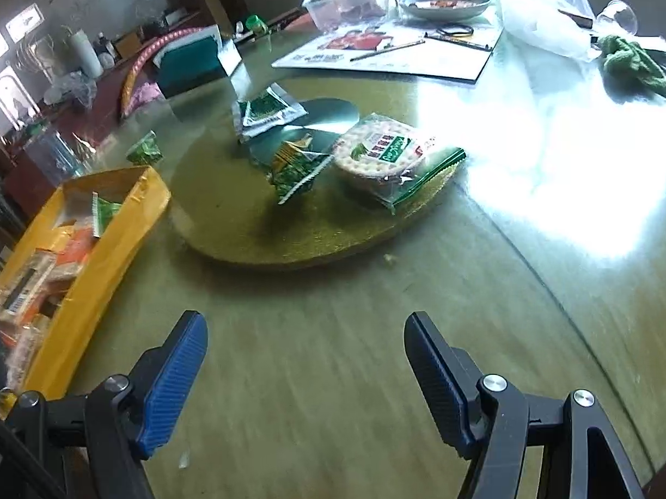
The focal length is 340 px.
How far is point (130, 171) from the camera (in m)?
0.32
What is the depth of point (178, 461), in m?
0.18
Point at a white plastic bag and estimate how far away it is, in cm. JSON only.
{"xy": [531, 17], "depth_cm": 27.6}
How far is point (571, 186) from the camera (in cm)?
20.1
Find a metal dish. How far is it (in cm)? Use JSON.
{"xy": [422, 10], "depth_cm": 44.2}
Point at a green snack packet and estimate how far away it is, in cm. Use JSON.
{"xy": [295, 167], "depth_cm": 24.3}
